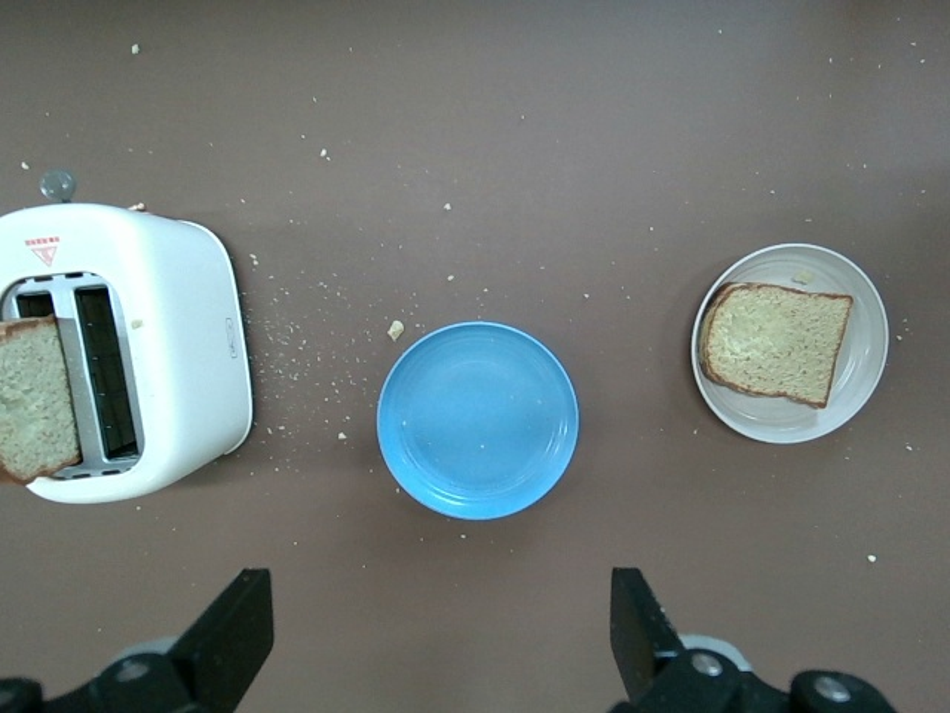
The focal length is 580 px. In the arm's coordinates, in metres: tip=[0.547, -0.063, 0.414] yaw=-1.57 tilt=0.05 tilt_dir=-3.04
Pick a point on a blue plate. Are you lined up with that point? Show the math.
Blue plate: pixel (477, 419)
Going straight down, the gripper lands at: (467, 369)
Error right in the image ≈ 0.008 m
Error up in the image ≈ -0.052 m
Image right, in the arm's axes = (cos(yaw), sin(yaw)) = (cos(-1.57), sin(-1.57)) = (0.001, -1.000)
Image up, in the arm's axes = (-sin(yaw), cos(yaw)) = (1.000, 0.001)
Move = error right × image right + error up × image up = 0.008 × (0.001, -1.000) + (-0.052) × (1.000, 0.001) = (-0.052, -0.008) m
Goal = tip + move = (0.547, -0.063) + (-0.052, -0.008) = (0.495, -0.071) m
Distance to move = √((-0.052)² + (-0.008)²) = 0.053 m
Lined up (within 0.02 m)? 0.053 ≥ 0.02, so no
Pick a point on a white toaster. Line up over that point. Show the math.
White toaster: pixel (137, 285)
Going straight down, the gripper lands at: (467, 369)
Error right in the image ≈ -0.233 m
Error up in the image ≈ 0.088 m
Image right, in the arm's axes = (cos(yaw), sin(yaw)) = (cos(-1.57), sin(-1.57)) = (0.001, -1.000)
Image up, in the arm's axes = (-sin(yaw), cos(yaw)) = (1.000, 0.001)
Move = error right × image right + error up × image up = -0.233 × (0.001, -1.000) + 0.088 × (1.000, 0.001) = (0.088, 0.233) m
Goal = tip + move = (0.547, -0.063) + (0.088, 0.233) = (0.635, 0.170) m
Distance to move = √(0.088² + 0.233²) = 0.249 m
Lined up to begin with (within 0.02 m)? 0.249 ≥ 0.02, so no
